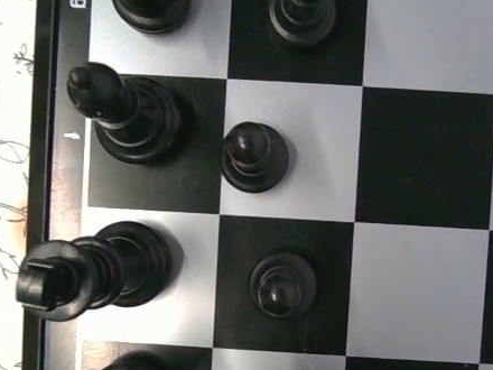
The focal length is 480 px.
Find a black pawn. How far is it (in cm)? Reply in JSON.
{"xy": [303, 10], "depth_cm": 10.0}
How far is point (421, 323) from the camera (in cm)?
11.4
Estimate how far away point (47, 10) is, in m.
0.113
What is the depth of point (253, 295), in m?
0.110
